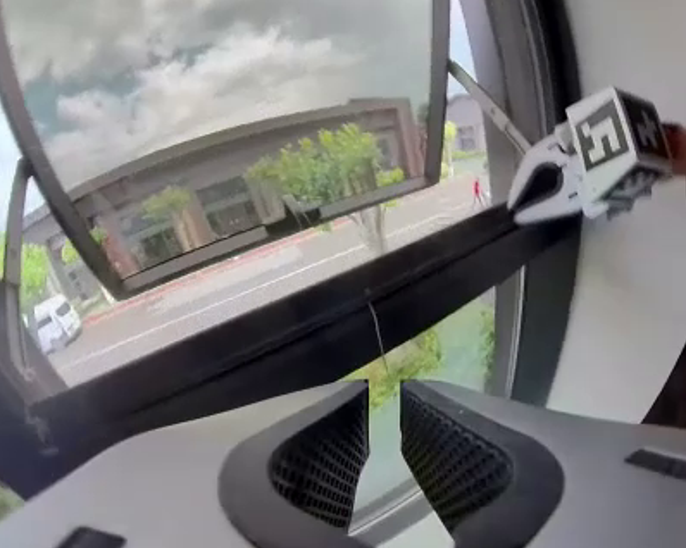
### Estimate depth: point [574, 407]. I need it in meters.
0.485

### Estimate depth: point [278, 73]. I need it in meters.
0.374

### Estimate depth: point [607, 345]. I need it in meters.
0.371

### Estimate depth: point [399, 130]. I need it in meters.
0.525

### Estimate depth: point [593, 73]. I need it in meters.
0.222

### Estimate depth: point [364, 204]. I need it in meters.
0.586

